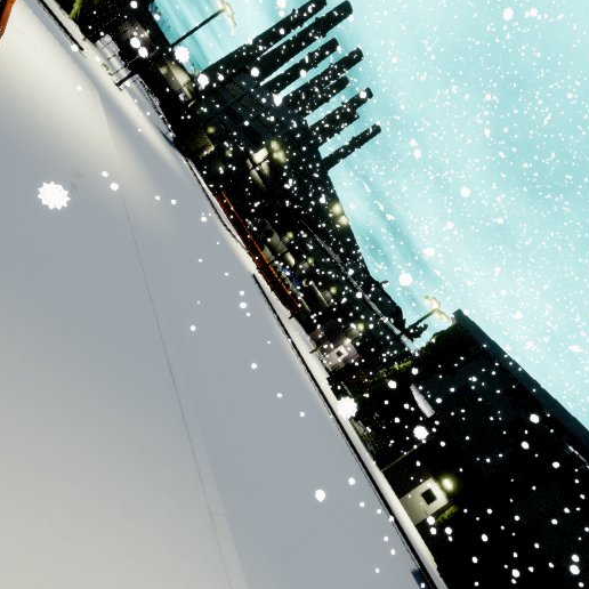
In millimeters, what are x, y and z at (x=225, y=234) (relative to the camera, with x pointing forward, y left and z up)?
(31572, 5851, 5111)

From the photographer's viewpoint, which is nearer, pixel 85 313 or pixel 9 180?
pixel 85 313

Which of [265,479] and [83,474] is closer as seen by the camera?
[83,474]

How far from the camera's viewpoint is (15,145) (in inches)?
258

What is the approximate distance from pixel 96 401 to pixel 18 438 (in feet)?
3.63

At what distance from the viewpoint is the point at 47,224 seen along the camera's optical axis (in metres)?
5.79

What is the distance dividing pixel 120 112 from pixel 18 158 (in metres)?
18.6

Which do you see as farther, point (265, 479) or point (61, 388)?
point (265, 479)

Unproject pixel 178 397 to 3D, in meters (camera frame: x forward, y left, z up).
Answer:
(5.92, 1.85, -1.66)

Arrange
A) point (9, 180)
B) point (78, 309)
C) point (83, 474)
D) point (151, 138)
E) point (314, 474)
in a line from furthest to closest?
point (151, 138), point (314, 474), point (9, 180), point (78, 309), point (83, 474)

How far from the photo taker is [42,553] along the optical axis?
8.94 feet

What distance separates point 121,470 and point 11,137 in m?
6.21

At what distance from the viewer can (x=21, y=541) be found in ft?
8.71

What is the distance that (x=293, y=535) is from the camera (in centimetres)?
709

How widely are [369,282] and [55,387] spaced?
4283 centimetres

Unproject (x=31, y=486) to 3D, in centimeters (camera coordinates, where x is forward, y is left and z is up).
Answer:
(296, 208, -153)

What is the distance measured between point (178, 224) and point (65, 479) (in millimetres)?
14300

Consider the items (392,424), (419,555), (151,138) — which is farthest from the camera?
(392,424)

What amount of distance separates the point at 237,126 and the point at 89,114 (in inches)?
1684

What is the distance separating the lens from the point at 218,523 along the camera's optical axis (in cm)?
471

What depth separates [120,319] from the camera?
5.92 m

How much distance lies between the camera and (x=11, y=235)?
484 centimetres

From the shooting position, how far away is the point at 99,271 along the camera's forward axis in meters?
6.35
